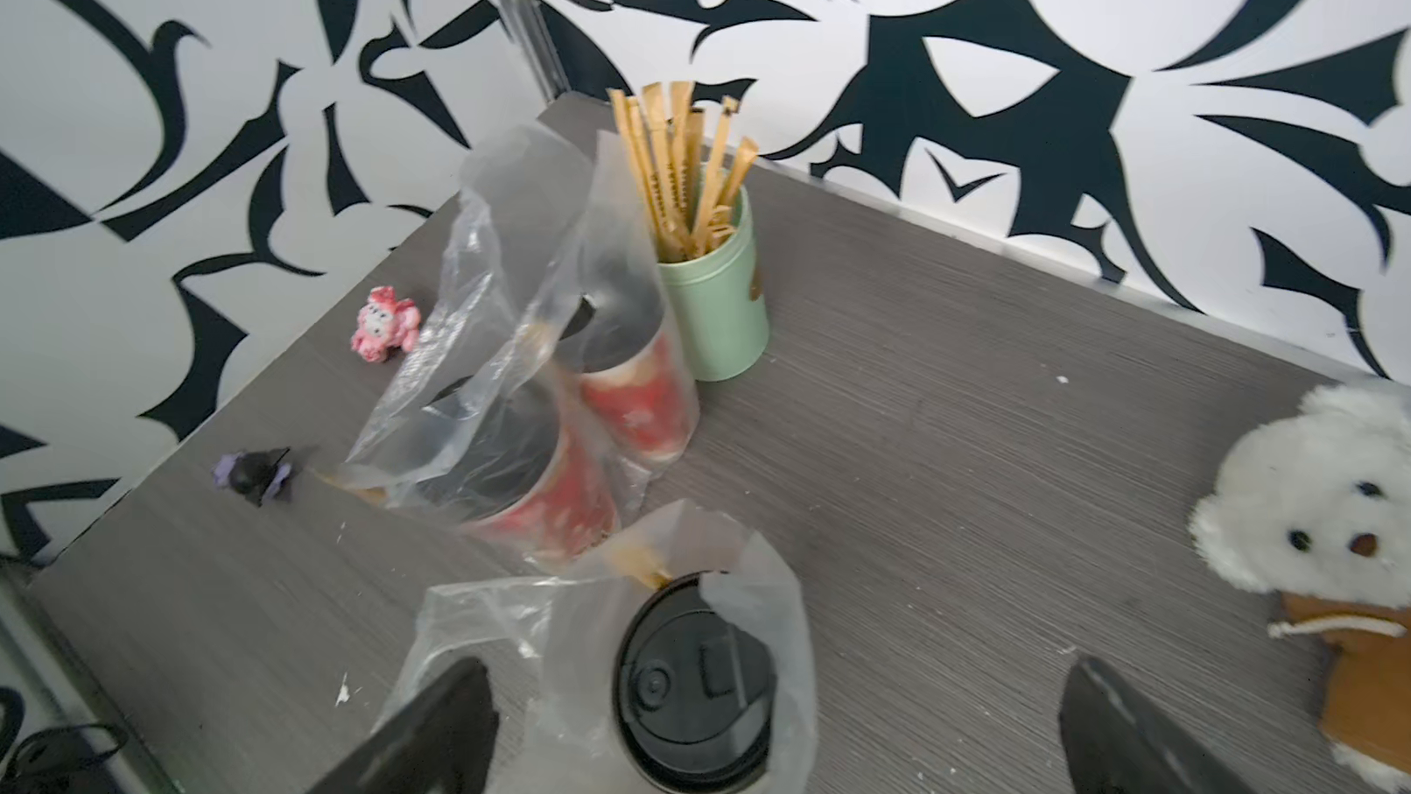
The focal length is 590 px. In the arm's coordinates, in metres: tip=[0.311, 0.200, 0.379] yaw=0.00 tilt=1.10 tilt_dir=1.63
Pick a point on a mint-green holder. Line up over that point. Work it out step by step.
Mint-green holder: at (716, 298)
Where the gripper would land: (847, 778)
Gap right in the image ≈ -0.086 m
Gap up in the image ≈ 0.284 m
Image right, in the arm's axes = (cos(yaw), sin(yaw)) = (cos(0.00), sin(0.00)) = (1.000, 0.000)
Image up, in the arm's axes = (-sin(yaw), cos(yaw)) = (0.000, 1.000)
Move = gap right · image right + gap up · image up = -0.086 · (1.000, 0.000) + 0.284 · (0.000, 1.000) = (-0.086, 0.284) m
Target = tip + move = (0.311, 0.200) + (-0.086, 0.284) = (0.225, 0.484) m
Length of the move = √((-0.086)² + 0.284²) = 0.297 m
Lined up before the move (within 0.02 m)? 0.297 ≥ 0.02, so no
